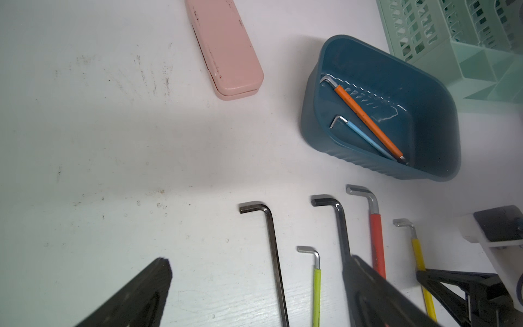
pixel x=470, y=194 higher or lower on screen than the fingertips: Higher.
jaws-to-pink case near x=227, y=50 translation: 4 centimeters left, then 10 centimeters up, then 23 centimeters forward.
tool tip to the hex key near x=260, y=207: 15 centimeters.
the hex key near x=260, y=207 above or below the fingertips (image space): Above.
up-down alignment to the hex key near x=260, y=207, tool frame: 7 centimeters down.
